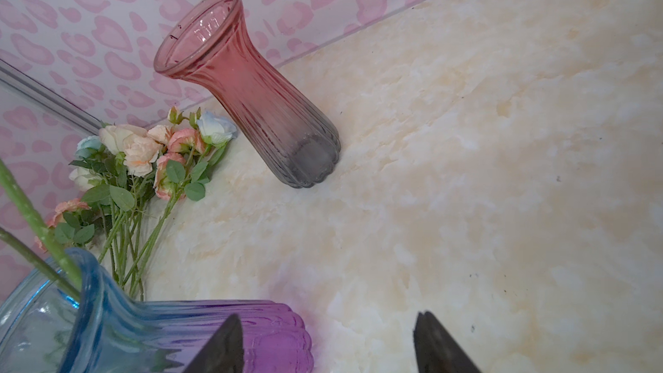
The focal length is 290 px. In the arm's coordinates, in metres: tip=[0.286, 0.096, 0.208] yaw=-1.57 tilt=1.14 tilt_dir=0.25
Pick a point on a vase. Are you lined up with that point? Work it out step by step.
Vase: at (209, 55)
Spot straight below the gripper: (436, 357)
Gap right in the picture ≈ -0.098 m
Gap up in the picture ≈ 0.190 m
Picture right, in the arm's axes = (cos(yaw), sin(yaw)) = (cos(-1.57), sin(-1.57)) = (0.001, -1.000)
Picture up, in the arm's axes = (-sin(yaw), cos(yaw)) = (1.000, 0.001)
Move = gap right * picture right + gap up * picture up = -0.098 * (0.001, -1.000) + 0.190 * (1.000, 0.001) = (0.190, 0.098) m
New position = tip + move = (0.286, 0.096) + (0.190, 0.098) = (0.476, 0.194) m
Distance to move = sqrt(0.190^2 + 0.098^2) = 0.214 m
Lined up (within 0.02 m)? 0.214 >= 0.02, so no
